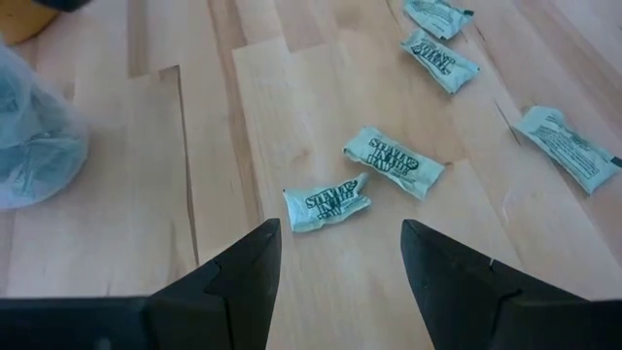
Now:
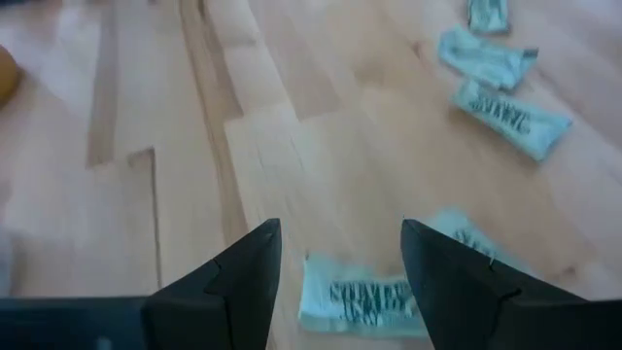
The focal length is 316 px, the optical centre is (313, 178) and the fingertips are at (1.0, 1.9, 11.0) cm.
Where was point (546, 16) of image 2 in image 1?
out of view
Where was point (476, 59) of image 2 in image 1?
[429, 13]
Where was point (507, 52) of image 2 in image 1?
[452, 9]
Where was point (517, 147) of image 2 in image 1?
[438, 83]
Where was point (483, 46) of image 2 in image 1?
[436, 2]
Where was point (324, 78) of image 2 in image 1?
[312, 19]
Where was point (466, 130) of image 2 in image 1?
[409, 69]
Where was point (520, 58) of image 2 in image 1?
[461, 15]
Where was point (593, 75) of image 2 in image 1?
[512, 33]
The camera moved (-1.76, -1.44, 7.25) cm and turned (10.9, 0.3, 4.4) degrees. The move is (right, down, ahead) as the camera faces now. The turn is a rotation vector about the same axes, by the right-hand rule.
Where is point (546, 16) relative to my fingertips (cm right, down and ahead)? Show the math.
Match in image 1: out of view, so can't triangulate
Estimated depth: about 20.8 cm
Right of the camera: about 15.6 cm
Down from the camera: about -10.8 cm
From the fingertips = (right, down, depth) - fingertips = (15.6, -10.8, 20.8) - (1.0, 1.9, 11.0) = (14.6, -12.7, 9.8) cm
If I closed now, would that point be between the fingertips? no
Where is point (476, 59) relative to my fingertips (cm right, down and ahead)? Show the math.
Match in image 1: (429, 13)
Lens distortion: small
Without the rotation = (429, 13) rotated by (-10.9, -0.3, -4.4) degrees = (409, 76)
Parallax in x = 409 - 476 = -67 px
Pixels from centre = 409 - 313 = 96 px
Depth = (focal length * move right - pixels from centre * move ahead) / parallax = (316 * (-1.76) - 96 * 7.25) / (-67) = (-556.16 - 696) / (-67) = -1252.16 / (-67) = 18.7 cm
Right of the camera: about 9.8 cm
Down from the camera: about -7.1 cm
From the fingertips = (right, down, depth) - fingertips = (9.8, -7.1, 18.7) - (1.0, 1.9, 11.0) = (8.8, -9.0, 7.7) cm
If I closed now, would that point be between the fingertips? no
